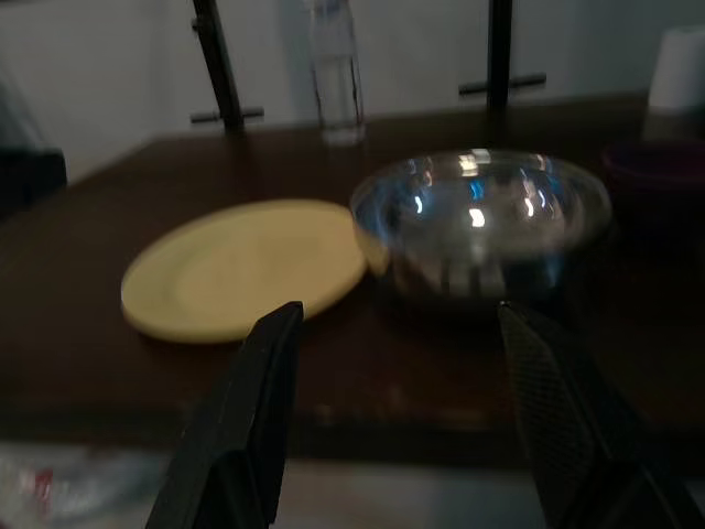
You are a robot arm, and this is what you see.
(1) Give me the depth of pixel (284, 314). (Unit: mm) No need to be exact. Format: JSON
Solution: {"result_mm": 99}
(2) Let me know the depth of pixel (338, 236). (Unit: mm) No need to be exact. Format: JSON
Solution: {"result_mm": 394}
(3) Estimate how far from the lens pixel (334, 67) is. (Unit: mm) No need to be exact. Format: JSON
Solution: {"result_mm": 648}
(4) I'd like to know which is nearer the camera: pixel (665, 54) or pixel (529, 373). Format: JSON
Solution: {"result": "pixel (529, 373)"}
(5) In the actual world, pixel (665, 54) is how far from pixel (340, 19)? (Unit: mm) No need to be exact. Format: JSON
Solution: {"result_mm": 460}
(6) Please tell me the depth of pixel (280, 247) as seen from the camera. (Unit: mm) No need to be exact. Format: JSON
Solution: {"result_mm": 411}
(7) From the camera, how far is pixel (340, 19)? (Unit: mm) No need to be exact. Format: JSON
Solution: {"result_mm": 623}
